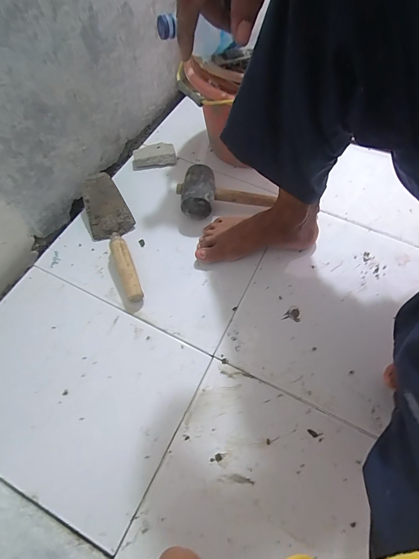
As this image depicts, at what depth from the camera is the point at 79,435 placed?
1.505 ft

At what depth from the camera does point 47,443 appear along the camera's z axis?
45.2 centimetres

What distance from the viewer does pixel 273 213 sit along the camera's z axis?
0.55 m

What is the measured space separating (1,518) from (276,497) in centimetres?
35.0

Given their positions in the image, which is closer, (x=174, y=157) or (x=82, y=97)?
(x=82, y=97)

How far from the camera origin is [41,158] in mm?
560

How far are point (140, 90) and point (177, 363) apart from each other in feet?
2.19

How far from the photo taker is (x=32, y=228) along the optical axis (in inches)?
23.99

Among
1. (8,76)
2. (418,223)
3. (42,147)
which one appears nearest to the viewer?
(8,76)

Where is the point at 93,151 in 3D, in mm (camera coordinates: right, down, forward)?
(-263, -290, 676)

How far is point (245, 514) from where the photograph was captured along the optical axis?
1.378 feet

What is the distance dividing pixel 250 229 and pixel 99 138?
0.41m

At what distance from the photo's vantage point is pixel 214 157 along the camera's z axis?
0.76 m

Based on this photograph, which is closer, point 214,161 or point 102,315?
point 102,315

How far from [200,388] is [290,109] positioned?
0.43 metres

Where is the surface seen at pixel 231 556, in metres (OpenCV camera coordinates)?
(0.029, 0.370, 0.399)

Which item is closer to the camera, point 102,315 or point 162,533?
point 162,533

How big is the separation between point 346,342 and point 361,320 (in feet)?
0.18

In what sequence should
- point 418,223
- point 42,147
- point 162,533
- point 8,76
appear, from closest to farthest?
point 162,533
point 8,76
point 42,147
point 418,223

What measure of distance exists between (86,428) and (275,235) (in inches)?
18.03

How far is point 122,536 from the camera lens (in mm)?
404

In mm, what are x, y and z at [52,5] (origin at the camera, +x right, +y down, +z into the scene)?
(-249, -437, 475)

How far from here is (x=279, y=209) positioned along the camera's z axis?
54.0 cm
